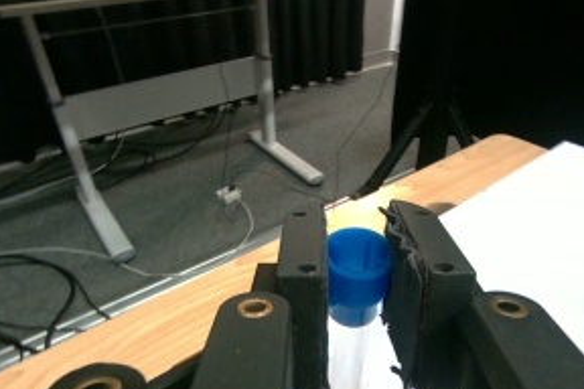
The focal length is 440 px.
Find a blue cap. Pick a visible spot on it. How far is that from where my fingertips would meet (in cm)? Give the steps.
Where the fingertips would meet: at (353, 233), depth ≈ 11.2 cm
Blue cap: at (357, 246), depth ≈ 10.0 cm
Forward = object depth − fingertip depth = 10.0 − 11.2 = -1.2 cm
Right of the fingertips ≈ 0.0 cm
Down from the fingertips ≈ 0.3 cm
Distance = √(forward² + right² + down²) = √((-1.2)² + 0.0² + 0.3²) = 1.2 cm
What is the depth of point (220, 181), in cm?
171.4
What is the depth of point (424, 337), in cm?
7.9
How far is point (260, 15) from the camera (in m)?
1.56
